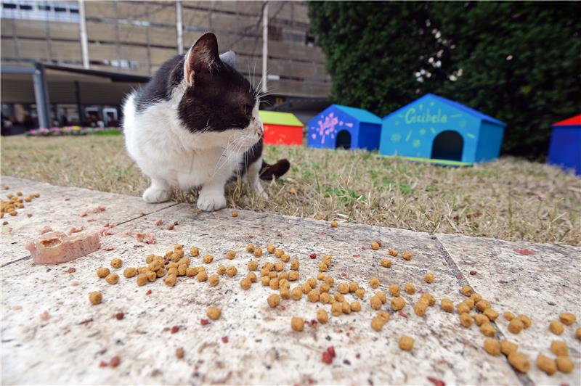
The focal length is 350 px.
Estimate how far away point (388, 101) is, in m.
3.233
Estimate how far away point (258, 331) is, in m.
0.801
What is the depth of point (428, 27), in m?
3.010
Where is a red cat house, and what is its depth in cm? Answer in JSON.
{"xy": [282, 128], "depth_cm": 301.9}
